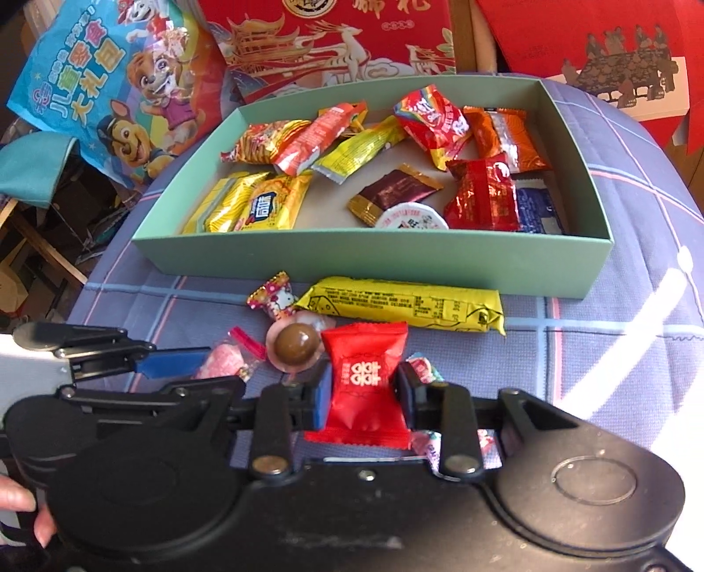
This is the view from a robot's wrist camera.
Of the two, the point at x=285, y=63 and the point at x=225, y=291, which one is farther back?
a: the point at x=285, y=63
b: the point at x=225, y=291
a: the point at x=285, y=63
The point at x=218, y=353 — depth?
a: 19.9 centimetres
b: 84.3 centimetres
c: 52.1 centimetres
d: 32.2 centimetres
a: 19.9 centimetres
Estimate depth: the point at x=265, y=88.
a: 23.7 centimetres
b: 69.6 centimetres
c: 40.7 centimetres
c: 40.7 centimetres
Report the depth value at the point at x=402, y=31.
a: 30.3 centimetres
b: 60.7 centimetres
a: 30.3 centimetres
Can you measure the point at x=285, y=63 to the point at x=284, y=199?
a: 17.7 centimetres
b: 37.3 centimetres
c: 25.7 centimetres
d: 54.1 centimetres
c: 25.7 centimetres
Is the camera closer to the point at x=284, y=199 than to the point at x=590, y=185?
a: Yes
b: No
b: No
Straight-line distance, the point at x=590, y=185 to the point at x=225, y=291?
a: 29.1 centimetres
b: 123.3 centimetres
c: 14.1 centimetres
d: 59.9 centimetres
a: 29.1 centimetres
